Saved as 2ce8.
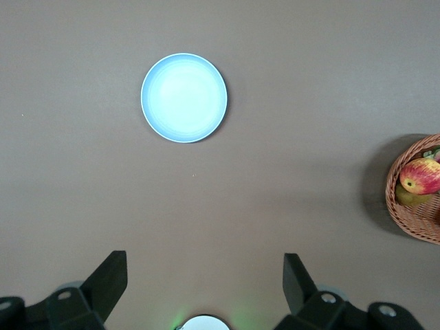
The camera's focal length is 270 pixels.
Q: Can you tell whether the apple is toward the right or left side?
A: Right.
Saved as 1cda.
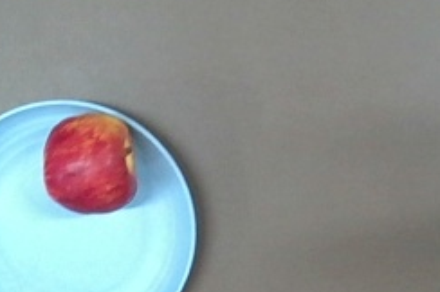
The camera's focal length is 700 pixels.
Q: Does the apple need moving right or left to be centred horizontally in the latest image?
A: Right.
